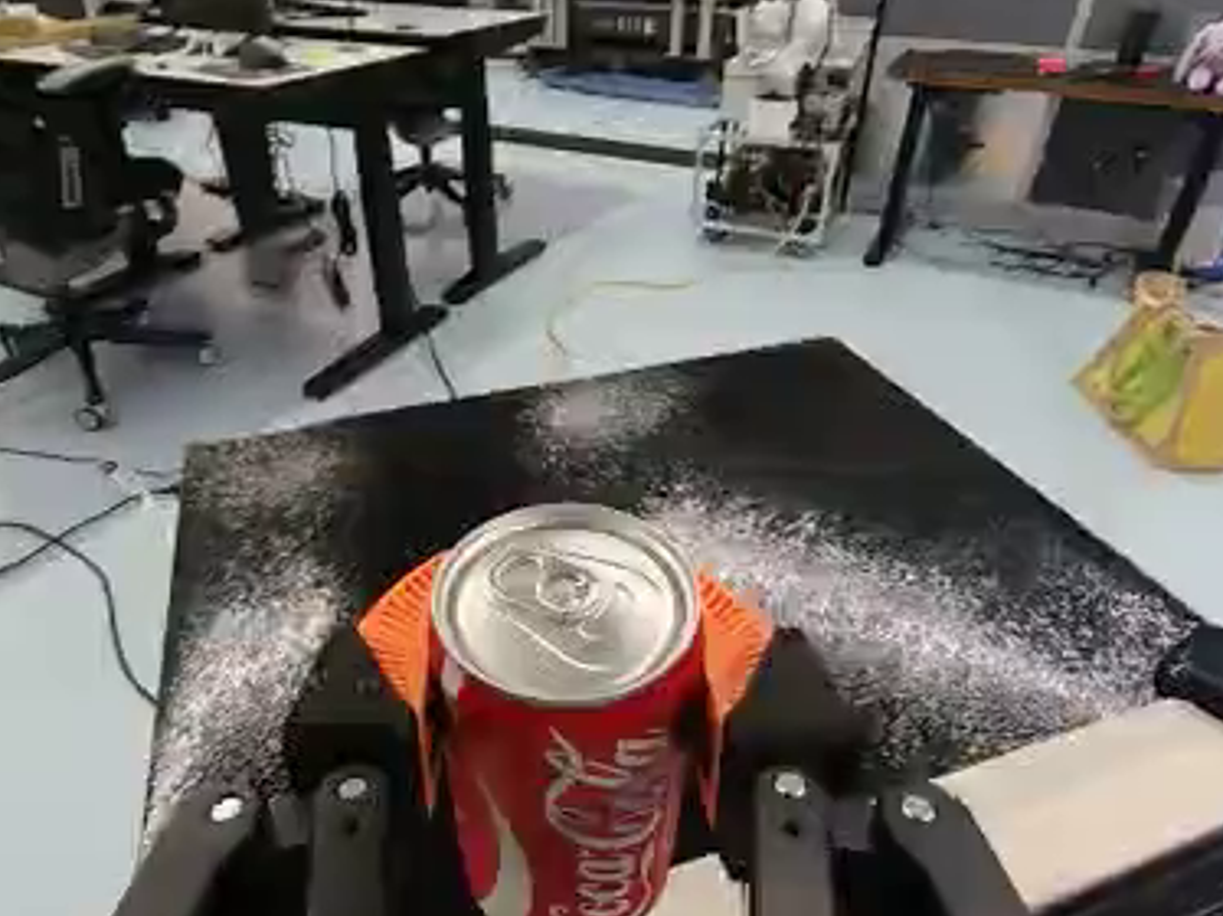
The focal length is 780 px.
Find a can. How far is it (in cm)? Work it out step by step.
Pixel: (570, 783)
Edge pixels: (452, 727), (675, 727)
Apparent span = 675 - 452 = 223 px
Physical span ≈ 4.4 cm
Distance = focal length · physical span / apparent span = 780 · 4.4 / 223 = 15.4 cm
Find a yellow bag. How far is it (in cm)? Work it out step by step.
Pixel: (1188, 371)
Edge pixels: (1141, 454), (1214, 322)
Apparent span = √((1214 - 1141)² + (454 - 322)²) = 151 px
Physical span ≈ 33.6 cm
Distance = focal length · physical span / apparent span = 780 · 33.6 / 151 = 173.6 cm
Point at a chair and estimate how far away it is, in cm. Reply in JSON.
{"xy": [27, 197], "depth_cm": 167.6}
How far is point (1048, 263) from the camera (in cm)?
289.3
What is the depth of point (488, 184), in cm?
252.2
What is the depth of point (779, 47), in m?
2.694
